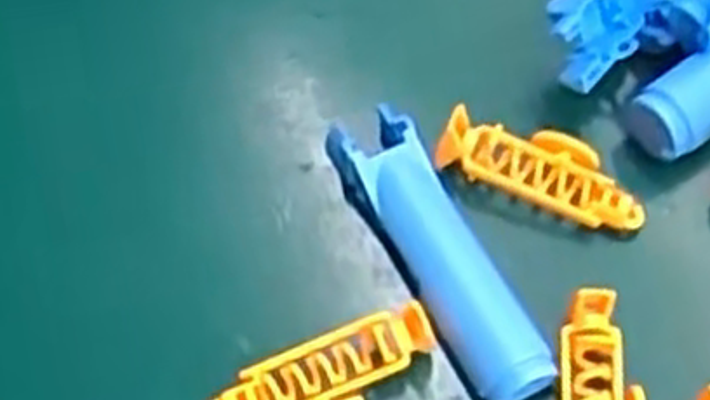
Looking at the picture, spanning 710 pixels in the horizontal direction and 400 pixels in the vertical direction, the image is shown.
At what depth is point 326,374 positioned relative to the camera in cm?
26.7

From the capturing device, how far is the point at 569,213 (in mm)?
287

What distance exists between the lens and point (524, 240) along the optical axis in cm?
29.8

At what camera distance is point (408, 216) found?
28.1 centimetres

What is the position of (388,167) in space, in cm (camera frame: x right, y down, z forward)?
(0.8, -0.7, 28.6)

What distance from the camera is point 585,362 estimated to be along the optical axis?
0.265m

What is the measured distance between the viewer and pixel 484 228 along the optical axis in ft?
0.983

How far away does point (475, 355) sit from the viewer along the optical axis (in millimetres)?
264

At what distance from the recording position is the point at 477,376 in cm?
26.3

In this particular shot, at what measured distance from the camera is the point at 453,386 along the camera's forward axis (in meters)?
0.271

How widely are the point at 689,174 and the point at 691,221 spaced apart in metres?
0.012

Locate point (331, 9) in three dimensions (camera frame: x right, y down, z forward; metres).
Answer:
(-0.006, -0.053, 0.355)

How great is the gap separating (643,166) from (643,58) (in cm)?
2.7

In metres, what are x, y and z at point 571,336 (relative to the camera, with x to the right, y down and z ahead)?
(0.046, 0.029, 0.265)
